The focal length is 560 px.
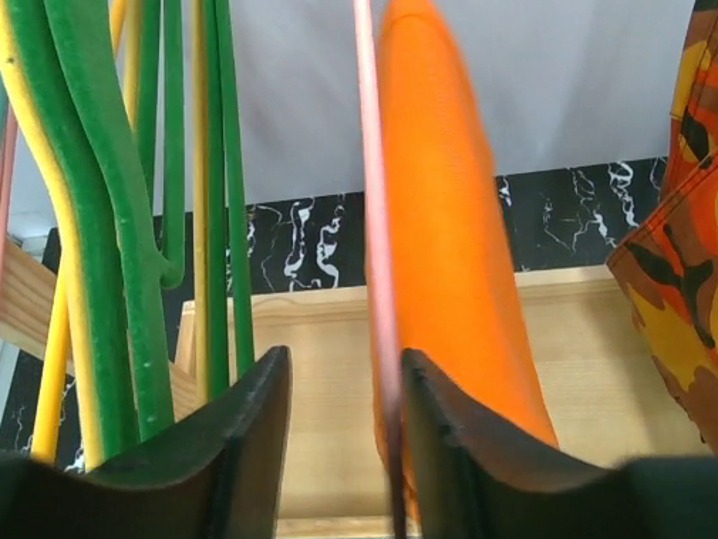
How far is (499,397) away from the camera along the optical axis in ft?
0.56

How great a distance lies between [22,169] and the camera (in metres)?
0.65

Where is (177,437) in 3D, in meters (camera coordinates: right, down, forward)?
(-0.028, 0.026, 0.085)

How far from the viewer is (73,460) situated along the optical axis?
1.892 feet

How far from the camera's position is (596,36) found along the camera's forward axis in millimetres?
505

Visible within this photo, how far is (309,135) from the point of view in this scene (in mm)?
608

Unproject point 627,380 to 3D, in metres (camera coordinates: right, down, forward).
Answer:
(0.258, 0.107, 0.526)

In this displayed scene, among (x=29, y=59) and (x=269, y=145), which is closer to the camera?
(x=29, y=59)

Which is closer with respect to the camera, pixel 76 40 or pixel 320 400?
pixel 76 40

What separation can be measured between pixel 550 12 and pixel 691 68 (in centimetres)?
16.8

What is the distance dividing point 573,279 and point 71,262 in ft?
1.61

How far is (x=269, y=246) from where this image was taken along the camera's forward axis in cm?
67.1

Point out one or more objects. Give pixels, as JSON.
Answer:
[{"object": "hanger", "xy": [371, 158]}, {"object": "trousers", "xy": [455, 259]}]

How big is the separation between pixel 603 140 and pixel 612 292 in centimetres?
18.6

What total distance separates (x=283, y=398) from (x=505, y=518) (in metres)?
0.09

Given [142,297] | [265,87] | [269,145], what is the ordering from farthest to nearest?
[269,145], [265,87], [142,297]

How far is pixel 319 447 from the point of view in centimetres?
54.1

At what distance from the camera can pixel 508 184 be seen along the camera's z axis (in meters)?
0.66
